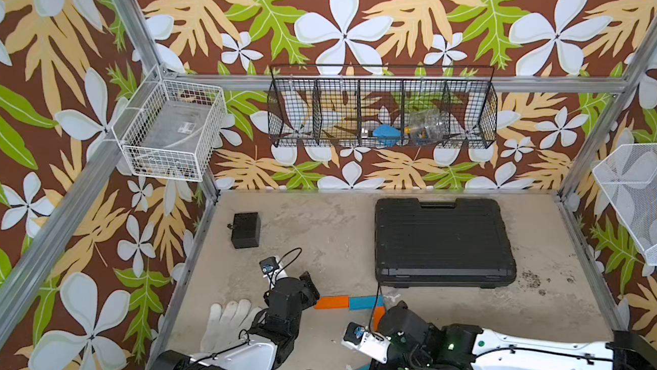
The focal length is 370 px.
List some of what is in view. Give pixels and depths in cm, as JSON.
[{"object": "small black box", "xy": [245, 227], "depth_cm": 108.7}, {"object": "black plastic tool case", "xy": [463, 242], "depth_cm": 100.8}, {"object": "black wire basket", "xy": [327, 105], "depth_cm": 98.1}, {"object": "orange block", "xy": [331, 302], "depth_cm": 98.5}, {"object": "white wire basket", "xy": [168, 135], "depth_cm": 86.1}, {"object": "white cloth glove", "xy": [223, 325], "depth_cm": 92.7}]
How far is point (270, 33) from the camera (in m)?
0.87
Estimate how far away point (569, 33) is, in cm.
87.6
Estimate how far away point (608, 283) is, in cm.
107.3
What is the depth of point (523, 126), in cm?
107.1
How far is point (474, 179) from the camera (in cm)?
124.1
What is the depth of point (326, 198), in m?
1.22
